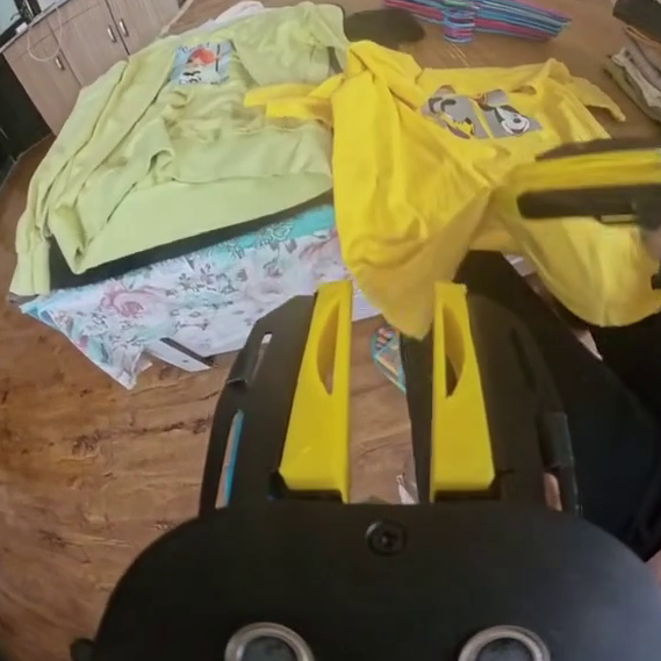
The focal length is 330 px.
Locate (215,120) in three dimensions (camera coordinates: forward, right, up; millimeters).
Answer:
(423, -190, 306)

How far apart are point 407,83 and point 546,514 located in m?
0.49

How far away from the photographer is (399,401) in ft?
2.86

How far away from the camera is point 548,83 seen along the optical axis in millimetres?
379

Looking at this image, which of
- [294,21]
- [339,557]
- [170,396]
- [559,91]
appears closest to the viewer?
[339,557]

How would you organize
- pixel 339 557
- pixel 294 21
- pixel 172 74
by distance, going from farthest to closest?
1. pixel 172 74
2. pixel 294 21
3. pixel 339 557

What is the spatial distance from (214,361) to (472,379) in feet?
3.32

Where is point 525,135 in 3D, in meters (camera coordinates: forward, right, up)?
(0.367, 0.282, 0.287)

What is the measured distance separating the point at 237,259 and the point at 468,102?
1.391 ft

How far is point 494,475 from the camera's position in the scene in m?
0.06

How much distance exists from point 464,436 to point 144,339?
73.0 centimetres

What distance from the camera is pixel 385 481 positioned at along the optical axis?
81.7cm

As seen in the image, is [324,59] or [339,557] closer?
[339,557]

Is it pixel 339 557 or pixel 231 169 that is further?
pixel 231 169

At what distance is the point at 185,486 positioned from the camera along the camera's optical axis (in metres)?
0.90

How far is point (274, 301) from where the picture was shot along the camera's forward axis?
0.60 m

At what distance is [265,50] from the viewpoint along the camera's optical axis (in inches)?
19.38

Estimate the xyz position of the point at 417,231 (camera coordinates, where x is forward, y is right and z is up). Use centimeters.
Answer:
(34.4, 9.6, 11.0)

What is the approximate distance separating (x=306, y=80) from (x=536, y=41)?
2.234 feet

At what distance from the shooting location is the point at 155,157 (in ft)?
1.23

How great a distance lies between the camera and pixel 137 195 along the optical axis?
395 mm

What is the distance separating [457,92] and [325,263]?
0.37m

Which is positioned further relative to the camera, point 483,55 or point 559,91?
point 483,55
